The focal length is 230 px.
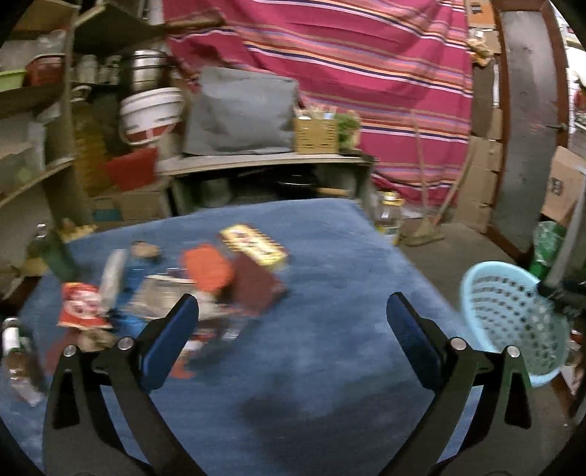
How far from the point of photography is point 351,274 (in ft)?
1.001

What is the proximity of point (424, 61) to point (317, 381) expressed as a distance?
61.52 inches

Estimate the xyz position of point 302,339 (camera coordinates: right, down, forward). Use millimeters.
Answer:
(10, 106, 225)

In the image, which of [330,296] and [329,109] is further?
[329,109]

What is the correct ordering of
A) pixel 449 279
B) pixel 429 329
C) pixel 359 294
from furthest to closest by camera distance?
pixel 449 279, pixel 359 294, pixel 429 329

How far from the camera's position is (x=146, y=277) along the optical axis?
252mm

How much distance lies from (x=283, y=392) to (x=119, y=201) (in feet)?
2.577

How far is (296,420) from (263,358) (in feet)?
0.239

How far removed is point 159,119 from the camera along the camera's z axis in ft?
2.480

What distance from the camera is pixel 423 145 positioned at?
1188 mm

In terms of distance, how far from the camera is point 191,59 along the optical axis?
0.811 metres

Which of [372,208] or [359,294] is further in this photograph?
[372,208]

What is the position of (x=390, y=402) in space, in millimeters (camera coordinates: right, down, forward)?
(86, 146, 152)

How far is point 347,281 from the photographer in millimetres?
295

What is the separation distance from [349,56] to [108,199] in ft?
4.127

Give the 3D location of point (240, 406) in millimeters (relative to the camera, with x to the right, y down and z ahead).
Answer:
(-46, 149, 159)

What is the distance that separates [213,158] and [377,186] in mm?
932

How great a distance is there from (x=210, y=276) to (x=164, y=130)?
84.7 cm

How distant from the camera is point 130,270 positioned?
25.7 centimetres

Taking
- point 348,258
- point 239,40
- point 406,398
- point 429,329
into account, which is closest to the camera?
point 429,329

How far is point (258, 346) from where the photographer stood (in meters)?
0.219

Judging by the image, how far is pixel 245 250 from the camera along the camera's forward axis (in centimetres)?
33.5

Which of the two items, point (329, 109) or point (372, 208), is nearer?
point (329, 109)
